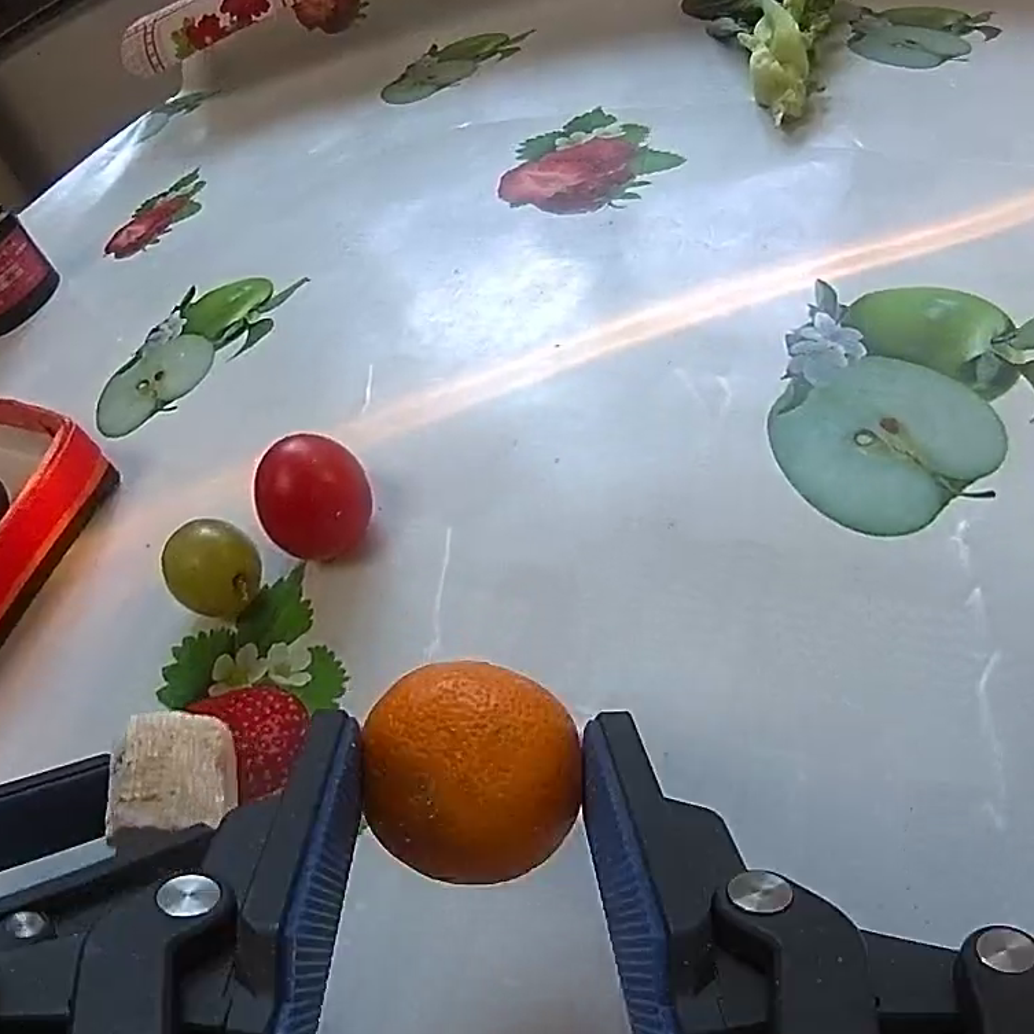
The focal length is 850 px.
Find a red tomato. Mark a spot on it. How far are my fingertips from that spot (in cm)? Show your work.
Where the fingertips would meet: at (472, 750), depth ~ 12.9 cm
Red tomato: at (309, 485), depth ~ 20.6 cm
Forward = object depth - fingertip depth = 20.6 - 12.9 = 7.7 cm
Right of the fingertips ~ -4.0 cm
Down from the fingertips ~ -4.4 cm
Distance = sqrt(forward**2 + right**2 + down**2) = sqrt(7.7**2 + (-4.0)**2 + (-4.4)**2) = 9.7 cm
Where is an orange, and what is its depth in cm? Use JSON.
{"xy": [470, 783], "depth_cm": 11.3}
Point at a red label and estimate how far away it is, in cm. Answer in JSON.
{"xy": [4, 275], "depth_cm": 41.7}
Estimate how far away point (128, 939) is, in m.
0.069
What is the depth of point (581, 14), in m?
0.445
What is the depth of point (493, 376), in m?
0.249
